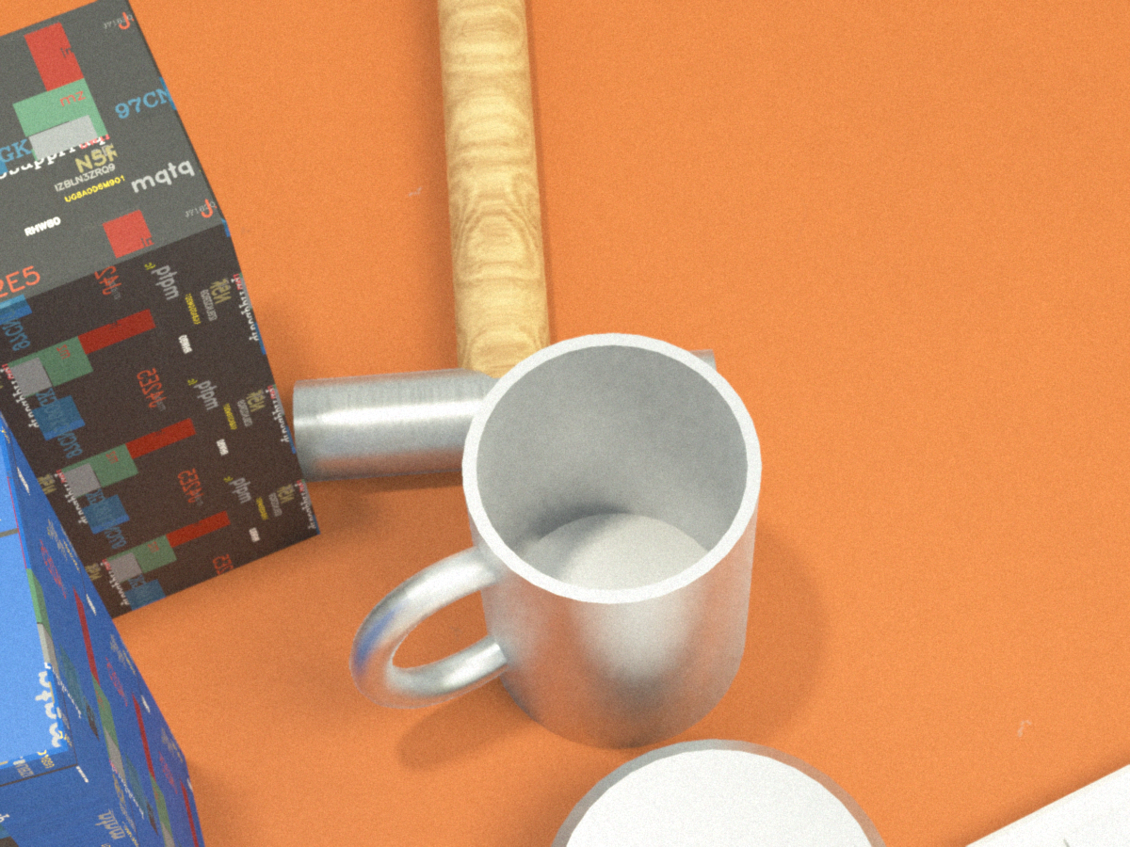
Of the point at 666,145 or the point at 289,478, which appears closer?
the point at 289,478

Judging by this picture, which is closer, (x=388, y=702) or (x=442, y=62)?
(x=388, y=702)

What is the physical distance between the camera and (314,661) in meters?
0.63

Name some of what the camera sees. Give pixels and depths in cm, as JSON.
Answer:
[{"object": "mug", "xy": [599, 512], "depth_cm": 63.6}]

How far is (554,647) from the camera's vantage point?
21.96 inches

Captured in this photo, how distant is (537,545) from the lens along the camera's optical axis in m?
0.63

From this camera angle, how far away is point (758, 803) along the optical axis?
569 mm

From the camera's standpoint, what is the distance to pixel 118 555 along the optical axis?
0.60m

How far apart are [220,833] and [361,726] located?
0.144 feet

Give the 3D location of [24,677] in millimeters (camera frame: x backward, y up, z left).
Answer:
(-415, -43, 92)

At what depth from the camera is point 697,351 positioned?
63.9 centimetres

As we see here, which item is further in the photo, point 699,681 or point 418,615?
point 699,681

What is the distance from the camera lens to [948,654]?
62.1 centimetres

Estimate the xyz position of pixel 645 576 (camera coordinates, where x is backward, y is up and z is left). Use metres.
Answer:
(-0.629, -0.040, -0.021)

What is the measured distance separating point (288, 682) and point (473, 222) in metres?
0.13

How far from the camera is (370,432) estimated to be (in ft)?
2.06

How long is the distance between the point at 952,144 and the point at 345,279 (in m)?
0.18

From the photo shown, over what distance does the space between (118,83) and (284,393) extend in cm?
16.2
